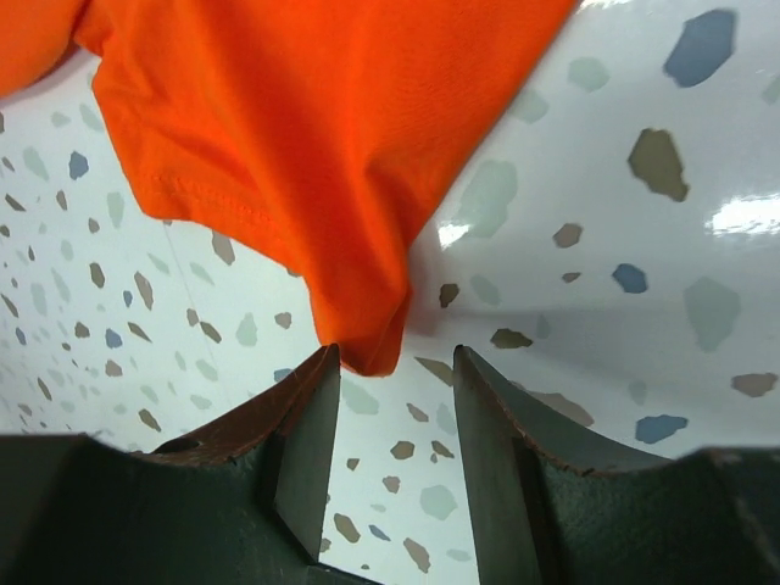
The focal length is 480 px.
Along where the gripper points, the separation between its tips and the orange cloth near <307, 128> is 5.4 cm.
